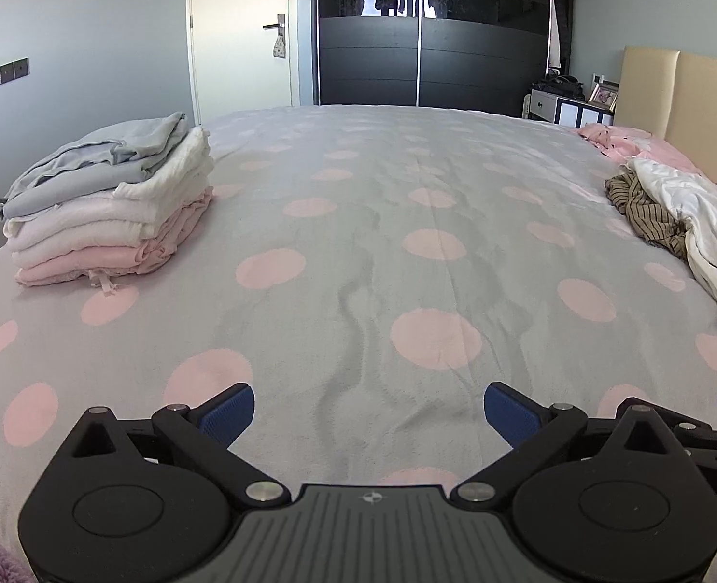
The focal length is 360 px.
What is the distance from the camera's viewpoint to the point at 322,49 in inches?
82.90

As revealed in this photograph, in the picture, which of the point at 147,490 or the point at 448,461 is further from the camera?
the point at 448,461

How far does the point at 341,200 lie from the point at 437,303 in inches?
10.19

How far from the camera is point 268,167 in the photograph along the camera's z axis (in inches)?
26.34

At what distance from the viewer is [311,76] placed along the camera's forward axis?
2.18 meters

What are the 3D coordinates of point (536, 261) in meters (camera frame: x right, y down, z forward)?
(0.206, -0.036, 0.383)

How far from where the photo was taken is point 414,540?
0.05 metres

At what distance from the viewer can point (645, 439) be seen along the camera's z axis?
69 millimetres

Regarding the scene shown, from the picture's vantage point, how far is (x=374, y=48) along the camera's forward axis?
2063mm

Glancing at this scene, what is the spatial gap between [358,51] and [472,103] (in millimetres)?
863

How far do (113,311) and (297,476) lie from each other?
263mm

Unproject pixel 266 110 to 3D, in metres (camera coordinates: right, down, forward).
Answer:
(-0.417, -0.813, 1.449)

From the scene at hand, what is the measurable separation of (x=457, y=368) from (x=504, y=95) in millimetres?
2493

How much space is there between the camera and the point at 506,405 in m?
0.12

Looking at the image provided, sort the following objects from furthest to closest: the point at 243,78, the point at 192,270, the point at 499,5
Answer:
the point at 243,78 → the point at 499,5 → the point at 192,270

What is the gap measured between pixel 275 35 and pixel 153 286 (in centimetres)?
246.6

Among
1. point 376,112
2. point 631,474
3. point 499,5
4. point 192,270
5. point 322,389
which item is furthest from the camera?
point 499,5

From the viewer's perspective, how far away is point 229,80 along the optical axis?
7.339 feet

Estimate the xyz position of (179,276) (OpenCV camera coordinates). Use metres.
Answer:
(-0.194, -0.017, 0.359)

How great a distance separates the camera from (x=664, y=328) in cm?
28.1

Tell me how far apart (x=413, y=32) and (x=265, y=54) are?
103.7 cm

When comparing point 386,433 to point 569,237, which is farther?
point 569,237

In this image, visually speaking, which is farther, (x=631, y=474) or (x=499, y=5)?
(x=499, y=5)
